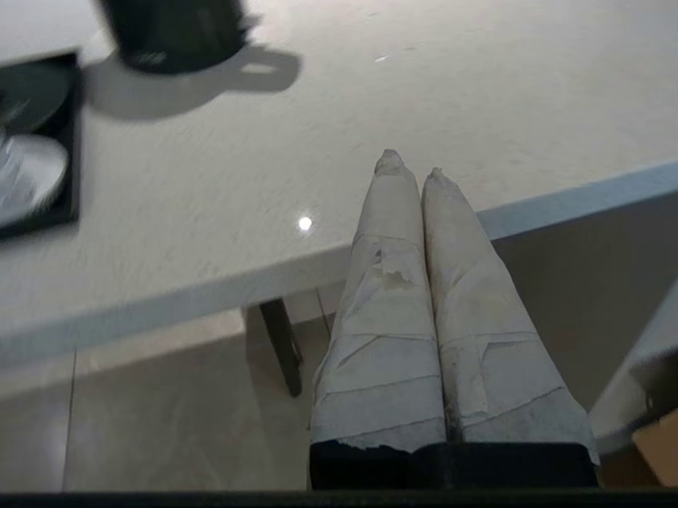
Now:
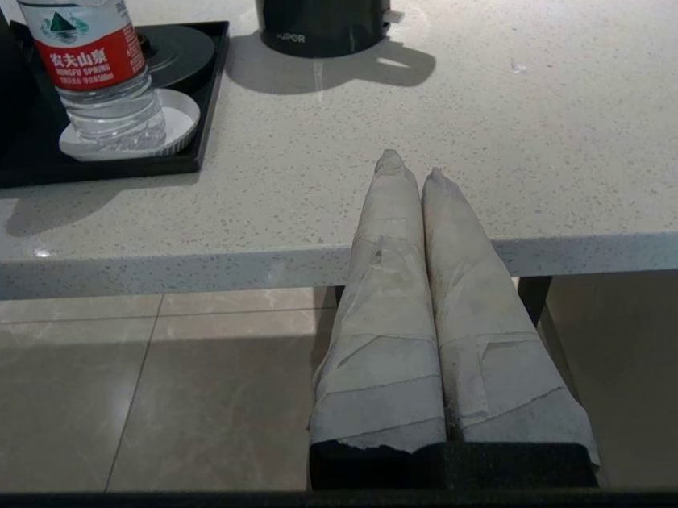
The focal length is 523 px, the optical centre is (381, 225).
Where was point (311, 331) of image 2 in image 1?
[241, 329]
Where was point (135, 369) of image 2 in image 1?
[64, 409]
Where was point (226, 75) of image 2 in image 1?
[88, 109]
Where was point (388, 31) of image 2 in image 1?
[248, 36]
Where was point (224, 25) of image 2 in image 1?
[73, 55]
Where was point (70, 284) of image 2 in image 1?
out of view
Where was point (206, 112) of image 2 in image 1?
[73, 155]
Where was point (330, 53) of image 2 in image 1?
[195, 67]
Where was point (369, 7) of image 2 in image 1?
[224, 14]
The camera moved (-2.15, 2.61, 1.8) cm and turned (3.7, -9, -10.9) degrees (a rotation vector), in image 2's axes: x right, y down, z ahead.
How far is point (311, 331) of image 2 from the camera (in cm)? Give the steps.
Same point in image 1: (241, 329)
Lens distortion: small
Corrected for the turn = (241, 329) rotated by (-3.7, 9, 10.9) degrees = (305, 340)
Parallax in y = 340 − 331 = 9 px, too small to triangulate
Depth by eye ≈ 133.0 cm
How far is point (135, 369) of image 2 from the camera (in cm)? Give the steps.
Same point in image 1: (64, 409)
Lens distortion: small
Corrected for the turn = (64, 409) rotated by (-3.7, 9, 10.9) degrees = (133, 378)
Parallax in y = 378 − 369 = 9 px, too small to triangulate
Depth by eye ≈ 125.5 cm
